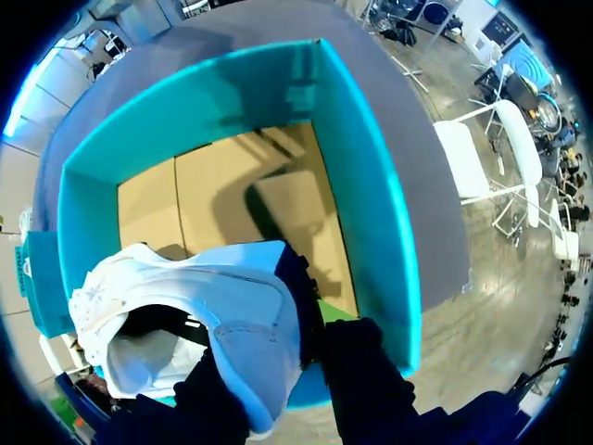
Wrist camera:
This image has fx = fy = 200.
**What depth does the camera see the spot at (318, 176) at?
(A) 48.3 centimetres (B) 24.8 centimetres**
B

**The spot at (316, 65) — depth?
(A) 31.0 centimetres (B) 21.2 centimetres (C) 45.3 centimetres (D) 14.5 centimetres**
D

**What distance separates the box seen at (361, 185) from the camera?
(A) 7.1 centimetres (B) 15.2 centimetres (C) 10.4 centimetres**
B

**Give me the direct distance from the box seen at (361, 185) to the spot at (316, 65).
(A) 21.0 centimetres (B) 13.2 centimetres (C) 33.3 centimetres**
B

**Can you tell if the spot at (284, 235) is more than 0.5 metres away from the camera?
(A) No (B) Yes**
A

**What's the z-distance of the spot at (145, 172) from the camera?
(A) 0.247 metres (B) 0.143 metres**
A

